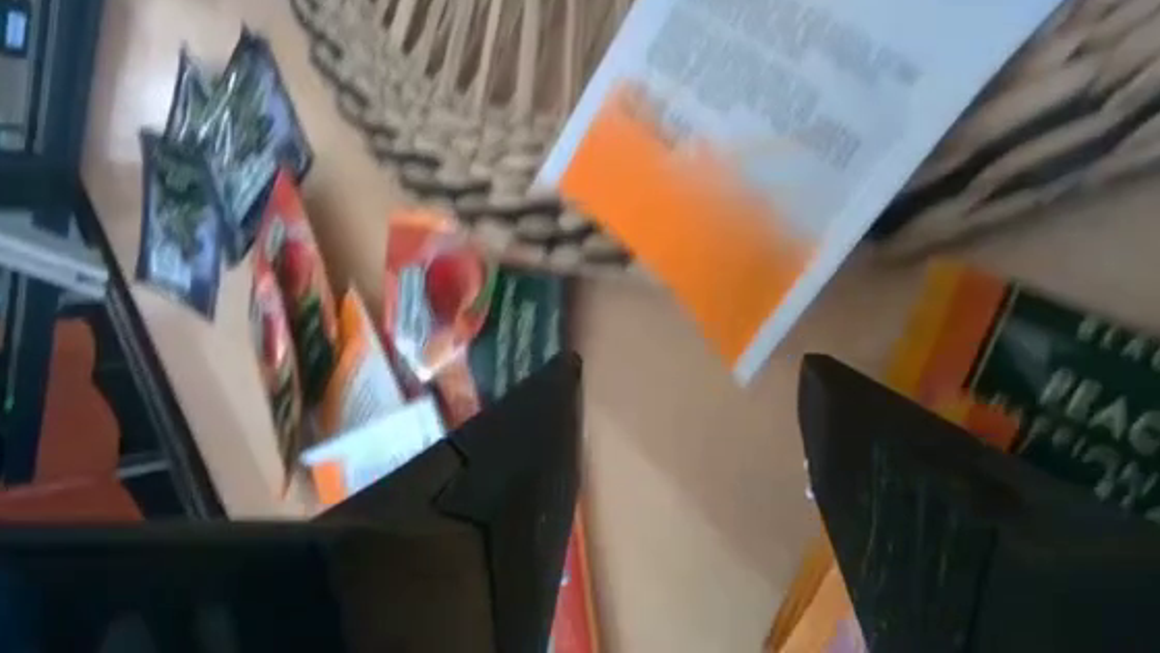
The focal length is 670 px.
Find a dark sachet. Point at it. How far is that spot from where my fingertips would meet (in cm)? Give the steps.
Where the fingertips would meet: pixel (701, 395), depth ~ 10.9 cm
Dark sachet: pixel (179, 268), depth ~ 30.5 cm
Forward = object depth - fingertip depth = 30.5 - 10.9 = 19.6 cm
Right of the fingertips ~ -22.0 cm
Down from the fingertips ~ -2.4 cm
Distance = sqrt(forward**2 + right**2 + down**2) = sqrt(19.6**2 + (-22.0)**2 + (-2.4)**2) = 29.6 cm
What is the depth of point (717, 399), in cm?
12.9
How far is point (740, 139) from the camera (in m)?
0.108
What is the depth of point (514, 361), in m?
0.162
